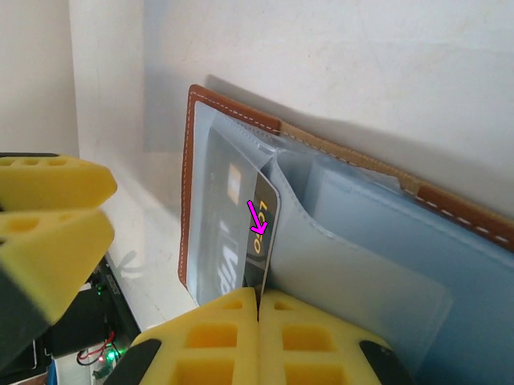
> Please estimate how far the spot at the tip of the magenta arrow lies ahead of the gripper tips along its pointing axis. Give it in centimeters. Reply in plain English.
0.6 cm from the fingertips.
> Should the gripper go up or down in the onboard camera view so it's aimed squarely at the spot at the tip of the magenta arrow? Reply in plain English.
It has to go up to point at the spot at the tip of the magenta arrow.
